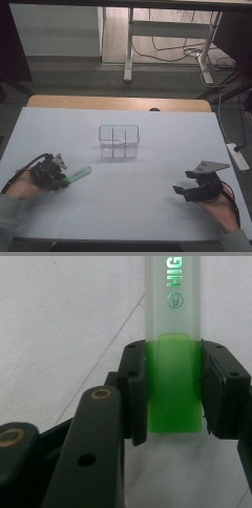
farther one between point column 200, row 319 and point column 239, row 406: point column 200, row 319
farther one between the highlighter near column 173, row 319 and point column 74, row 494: highlighter near column 173, row 319
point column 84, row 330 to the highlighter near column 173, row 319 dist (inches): 1.8
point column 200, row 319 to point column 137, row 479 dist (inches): 3.2
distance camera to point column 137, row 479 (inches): 4.2
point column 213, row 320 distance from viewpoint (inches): 4.1
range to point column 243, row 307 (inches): 4.1
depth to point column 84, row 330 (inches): 4.6
